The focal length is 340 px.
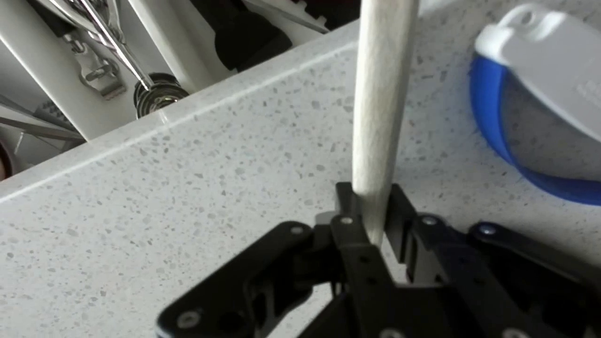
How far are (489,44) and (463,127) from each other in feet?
0.14

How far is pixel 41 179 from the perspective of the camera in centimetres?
17.1

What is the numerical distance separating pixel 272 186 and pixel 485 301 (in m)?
0.11

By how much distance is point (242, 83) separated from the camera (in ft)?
0.52

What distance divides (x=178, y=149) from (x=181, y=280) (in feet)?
0.29

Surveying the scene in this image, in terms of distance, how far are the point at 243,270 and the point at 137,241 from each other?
11.7 cm

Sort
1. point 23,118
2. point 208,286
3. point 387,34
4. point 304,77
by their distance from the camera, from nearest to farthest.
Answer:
point 208,286 < point 387,34 < point 304,77 < point 23,118

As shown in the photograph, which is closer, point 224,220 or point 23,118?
point 224,220

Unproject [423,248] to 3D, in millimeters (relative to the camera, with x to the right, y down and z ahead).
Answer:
(38, 25, 110)

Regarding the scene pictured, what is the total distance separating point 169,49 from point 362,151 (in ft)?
0.57

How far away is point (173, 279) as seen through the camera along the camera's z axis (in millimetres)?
206

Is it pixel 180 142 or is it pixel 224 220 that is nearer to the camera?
pixel 180 142

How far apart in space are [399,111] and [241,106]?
6.7 cm

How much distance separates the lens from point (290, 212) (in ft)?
0.60

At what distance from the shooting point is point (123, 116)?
0.987 feet

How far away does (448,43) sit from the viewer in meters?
0.14

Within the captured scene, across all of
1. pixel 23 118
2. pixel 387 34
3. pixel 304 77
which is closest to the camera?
pixel 387 34

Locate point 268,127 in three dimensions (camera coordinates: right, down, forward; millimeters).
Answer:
(-16, -19, 157)

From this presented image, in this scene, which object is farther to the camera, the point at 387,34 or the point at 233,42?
the point at 233,42

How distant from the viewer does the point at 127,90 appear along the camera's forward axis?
0.30 meters

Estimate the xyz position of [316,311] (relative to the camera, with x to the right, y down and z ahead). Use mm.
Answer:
(9, 94, 229)

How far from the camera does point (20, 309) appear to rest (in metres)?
0.21

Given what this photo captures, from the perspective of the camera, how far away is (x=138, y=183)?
17.0 centimetres
